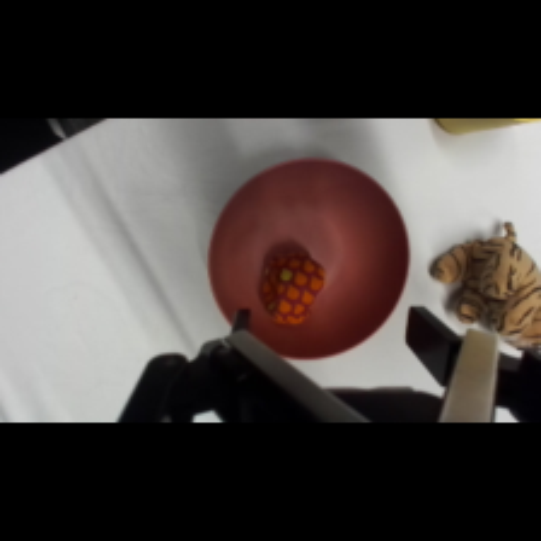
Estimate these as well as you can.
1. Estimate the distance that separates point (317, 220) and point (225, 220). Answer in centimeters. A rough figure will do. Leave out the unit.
10
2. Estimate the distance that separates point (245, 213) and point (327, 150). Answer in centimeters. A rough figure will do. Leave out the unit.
10
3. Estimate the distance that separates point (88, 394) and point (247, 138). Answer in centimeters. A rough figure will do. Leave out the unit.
32
